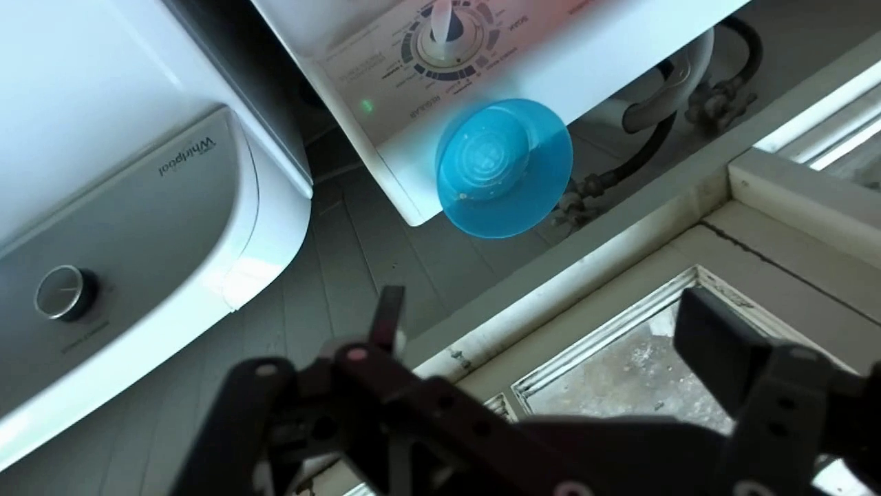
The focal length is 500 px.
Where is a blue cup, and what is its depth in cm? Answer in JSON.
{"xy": [506, 147], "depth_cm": 44.6}
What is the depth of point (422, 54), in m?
0.476
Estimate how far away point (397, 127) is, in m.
0.454
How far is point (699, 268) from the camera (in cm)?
53.4
